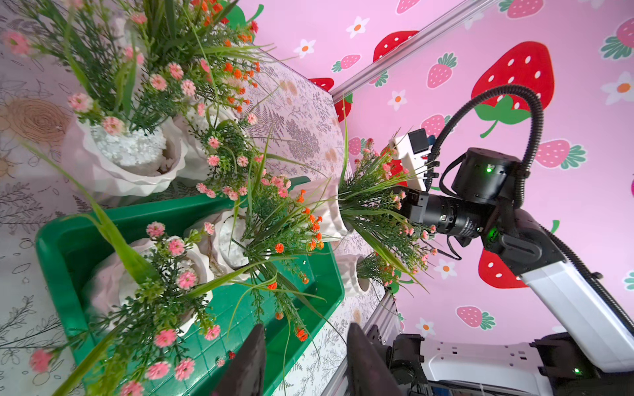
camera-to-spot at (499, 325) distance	642 mm.
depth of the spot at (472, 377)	428 mm.
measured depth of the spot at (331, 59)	662 mm.
